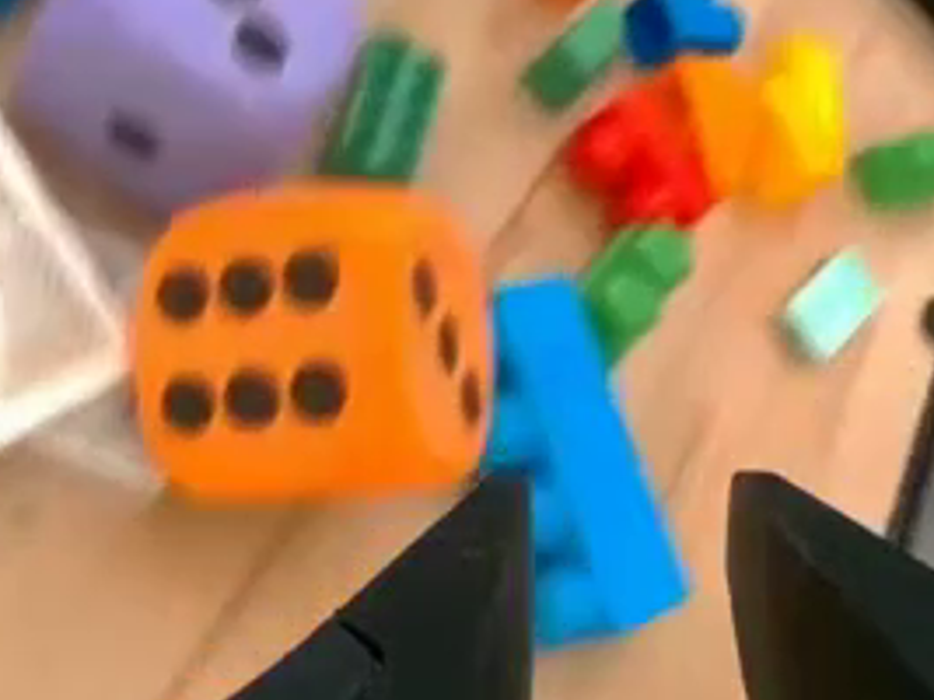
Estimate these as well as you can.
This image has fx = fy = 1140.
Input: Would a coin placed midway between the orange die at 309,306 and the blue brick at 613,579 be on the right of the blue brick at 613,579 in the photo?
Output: No
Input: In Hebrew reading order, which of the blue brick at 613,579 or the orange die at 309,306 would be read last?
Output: The orange die
